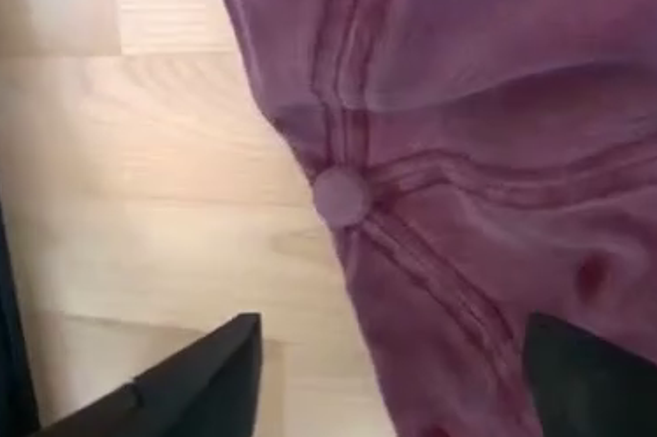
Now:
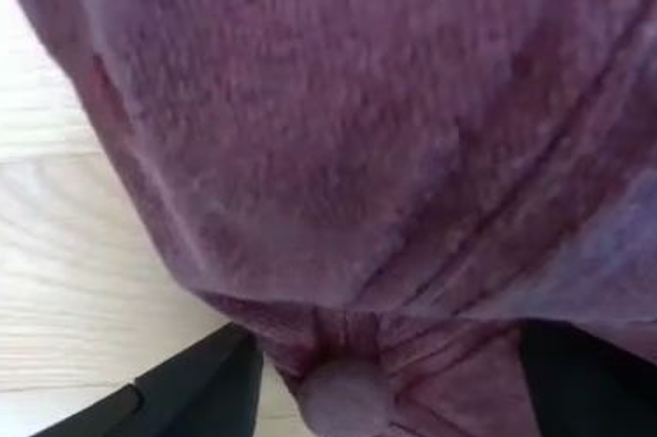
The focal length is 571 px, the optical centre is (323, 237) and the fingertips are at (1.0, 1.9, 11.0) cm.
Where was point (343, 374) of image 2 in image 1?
[338, 175]
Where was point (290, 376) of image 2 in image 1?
[310, 176]
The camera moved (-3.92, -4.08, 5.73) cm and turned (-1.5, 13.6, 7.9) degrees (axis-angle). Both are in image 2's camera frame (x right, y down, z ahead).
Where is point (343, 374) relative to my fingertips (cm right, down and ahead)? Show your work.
Match in image 1: (338, 175)
Lens distortion: small
Without the rotation = (338, 175) rotated by (1.5, -13.6, -7.9) degrees = (191, 166)
Parallax in y = 166 - 374 = -208 px
Pixels from centre = 166 - 237 = -71 px
Depth = (focal length * move down - pixels from centre * move ahead) / parallax = (571 * (-4.08) - (-71) * 5.73) / (-208) = (-2329.68 - (-406.83)) / (-208) = -1922.85 / (-208) = 9.2 cm
Right of the camera = (x - centre x) * depth / focal length = (343 - 323) * 9.2 / 571 = 0.3 cm
Down from the camera = (y - centre y) * depth / focal length = (374 - 237) * 9.2 / 571 = 2.2 cm
From the fingertips = (right, down, depth) - fingertips = (0.3, 2.2, 9.2) - (1.0, 1.9, 11.0) = (-0.7, 0.3, -1.8) cm
Is that point where the fingertips would close? yes
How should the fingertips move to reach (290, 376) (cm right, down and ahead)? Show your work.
Match in image 1: (310, 176)
Lens distortion: small
Without the rotation = (310, 176) rotated by (1.5, -13.6, -7.9) degrees = (161, 170)
Parallax in y = 170 - 376 = -206 px
Pixels from centre = 170 - 237 = -67 px
Depth = (focal length * move down - pixels from centre * move ahead) / parallax = (571 * (-4.08) - (-67) * 5.73) / (-206) = (-2329.68 - (-383.91)) / (-206) = -1945.77 / (-206) = 9.4 cm
Right of the camera = (x - centre x) * depth / focal length = (290 - 323) * 9.4 / 571 = -0.5 cm
Down from the camera = (y - centre y) * depth / focal length = (376 - 237) * 9.4 / 571 = 2.3 cm
From the fingertips = (right, down, depth) - fingertips = (-0.5, 2.3, 9.4) - (1.0, 1.9, 11.0) = (-1.5, 0.4, -1.6) cm
Is that point where the fingertips would close? yes
